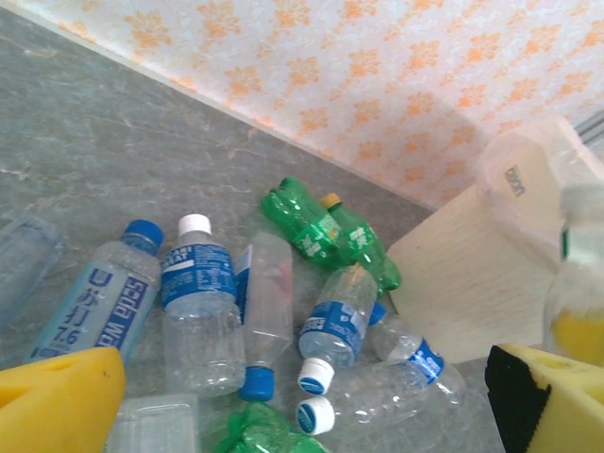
side offset the green bottle at (365,250) (cm):
right: 8
fingertip plane to the green bottle at (365,250) (cm):
37
